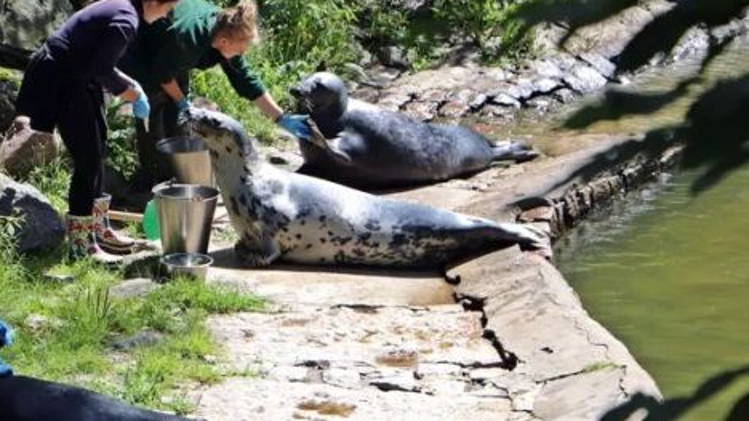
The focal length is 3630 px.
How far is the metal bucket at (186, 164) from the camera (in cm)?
1923.4
